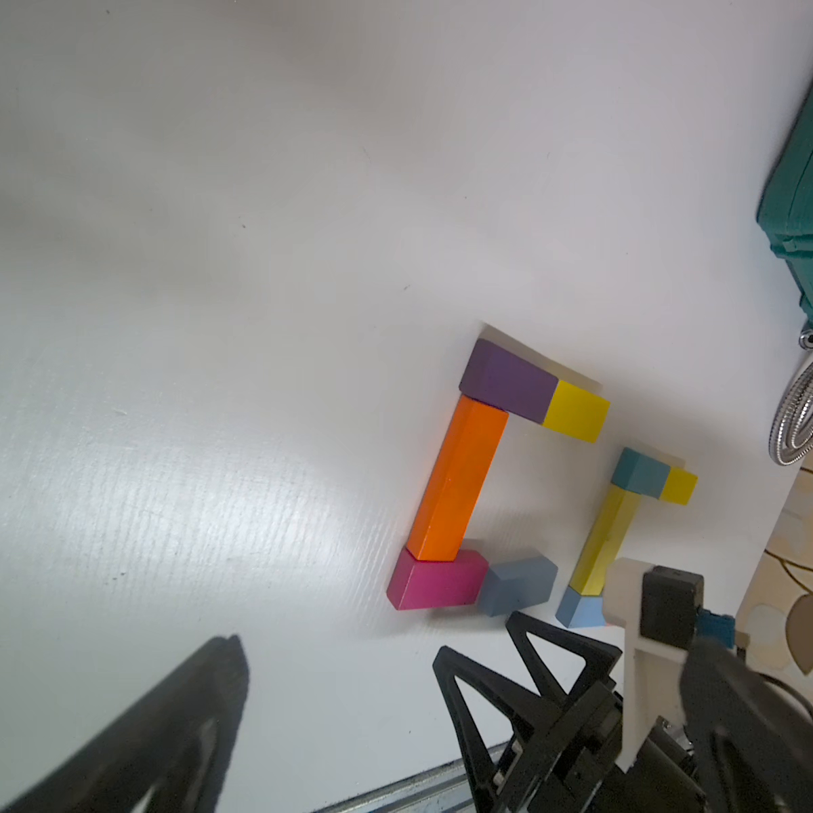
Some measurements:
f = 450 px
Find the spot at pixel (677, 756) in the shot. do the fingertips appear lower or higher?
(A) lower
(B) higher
B
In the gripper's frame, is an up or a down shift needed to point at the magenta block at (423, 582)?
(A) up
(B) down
B
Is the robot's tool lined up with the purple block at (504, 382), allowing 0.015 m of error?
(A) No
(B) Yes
A
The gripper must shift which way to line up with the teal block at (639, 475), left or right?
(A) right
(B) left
A
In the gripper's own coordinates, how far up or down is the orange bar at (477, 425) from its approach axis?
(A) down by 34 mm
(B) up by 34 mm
A
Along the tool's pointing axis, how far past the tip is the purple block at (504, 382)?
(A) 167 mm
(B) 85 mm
A
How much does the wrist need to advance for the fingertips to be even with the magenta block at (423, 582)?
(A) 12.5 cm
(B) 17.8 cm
A
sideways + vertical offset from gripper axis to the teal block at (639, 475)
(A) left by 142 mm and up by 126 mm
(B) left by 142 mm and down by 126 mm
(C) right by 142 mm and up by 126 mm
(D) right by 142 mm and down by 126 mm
D
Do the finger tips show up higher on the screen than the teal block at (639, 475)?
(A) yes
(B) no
B
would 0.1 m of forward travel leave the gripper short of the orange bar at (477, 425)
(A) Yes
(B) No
A
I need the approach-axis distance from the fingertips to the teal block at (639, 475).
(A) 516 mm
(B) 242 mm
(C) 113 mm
B
